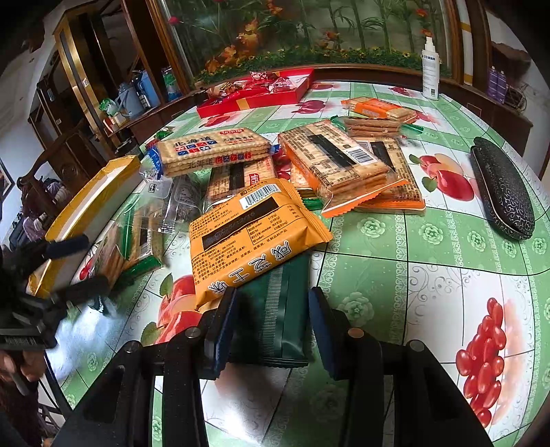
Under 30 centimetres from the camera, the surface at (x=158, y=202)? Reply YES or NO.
YES
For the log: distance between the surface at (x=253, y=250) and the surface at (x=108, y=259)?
Approx. 136 millimetres
